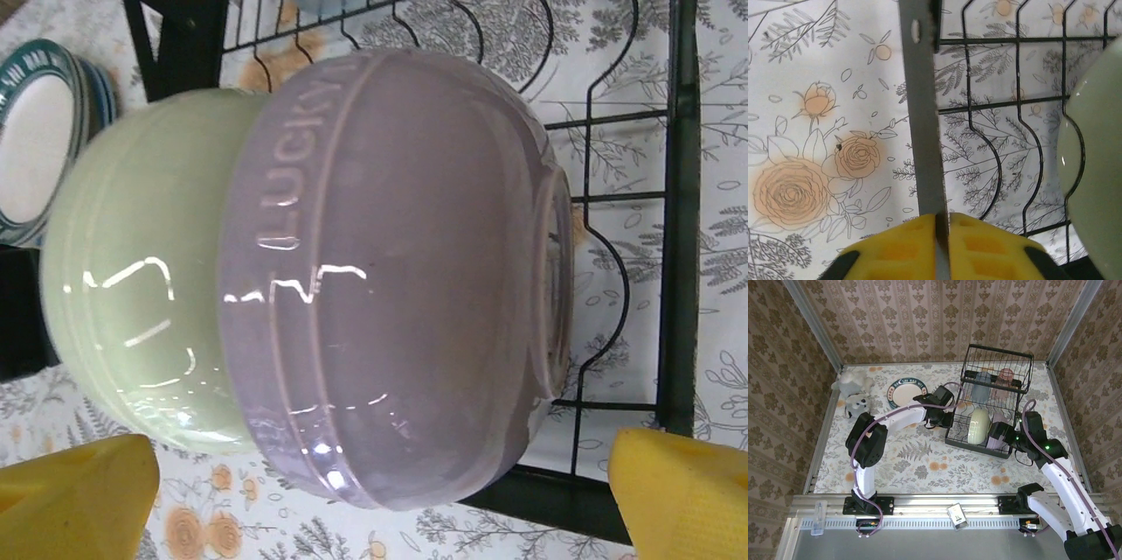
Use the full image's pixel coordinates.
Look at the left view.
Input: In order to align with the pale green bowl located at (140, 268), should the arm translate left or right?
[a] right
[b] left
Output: b
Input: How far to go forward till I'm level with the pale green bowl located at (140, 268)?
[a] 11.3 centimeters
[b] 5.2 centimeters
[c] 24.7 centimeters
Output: b
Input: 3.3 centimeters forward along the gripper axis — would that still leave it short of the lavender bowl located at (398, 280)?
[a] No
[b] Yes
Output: a
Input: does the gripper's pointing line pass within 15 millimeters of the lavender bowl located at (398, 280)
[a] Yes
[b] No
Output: b
